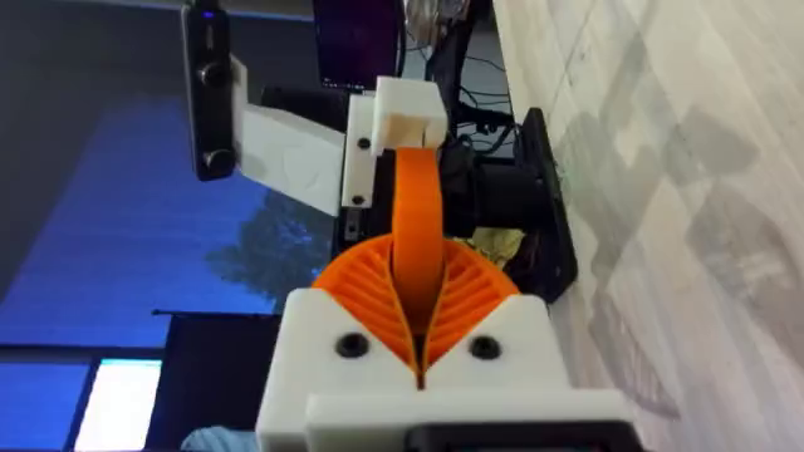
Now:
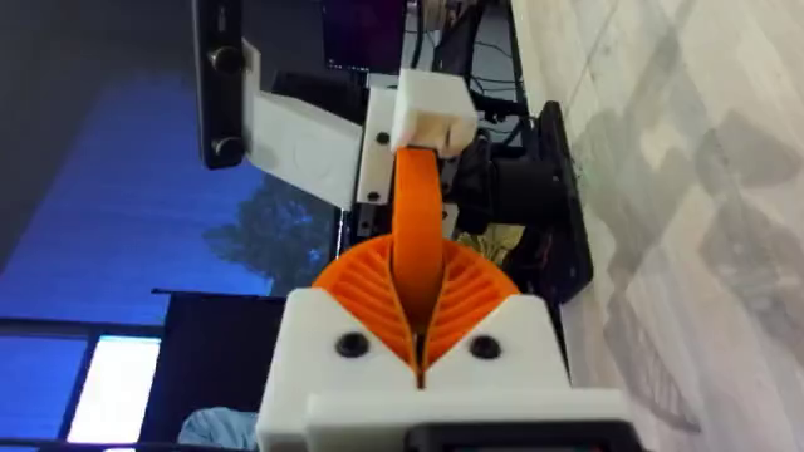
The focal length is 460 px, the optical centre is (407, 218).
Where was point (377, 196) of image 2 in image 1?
[362, 199]
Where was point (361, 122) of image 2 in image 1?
[343, 129]
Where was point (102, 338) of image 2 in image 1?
[103, 362]
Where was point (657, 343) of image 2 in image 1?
[638, 334]
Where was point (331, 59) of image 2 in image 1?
[326, 78]
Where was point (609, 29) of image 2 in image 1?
[584, 36]
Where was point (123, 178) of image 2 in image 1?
[123, 202]
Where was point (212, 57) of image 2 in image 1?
[202, 72]
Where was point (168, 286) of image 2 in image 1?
[169, 308]
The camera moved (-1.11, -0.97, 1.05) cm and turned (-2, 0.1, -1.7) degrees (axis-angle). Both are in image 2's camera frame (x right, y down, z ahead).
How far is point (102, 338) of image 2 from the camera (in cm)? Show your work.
Match in image 1: (103, 362)
Lens distortion: small
With the camera's turn undone = (103, 362) rotated by (2, -0.1, 1.7) degrees = (101, 336)
Parallax in y = 336 - 338 = -2 px, too small to triangulate
Estimated depth: about 222.5 cm
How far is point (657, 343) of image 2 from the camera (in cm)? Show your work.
Match in image 1: (638, 334)
Lens distortion: small
With the camera's turn undone = (638, 334) rotated by (2, -0.1, 1.7) degrees = (632, 324)
Parallax in x = 632 - 657 = -25 px
Pixels from centre = 632 - 407 = 225 px
Depth = (focal length * move right - pixels from centre * move ahead) / parallax = (460 * (-1.11) - 225 * 1.05) / (-25) = (-510.6 - 236.25) / (-25) = -746.85 / (-25) = 29.9 cm
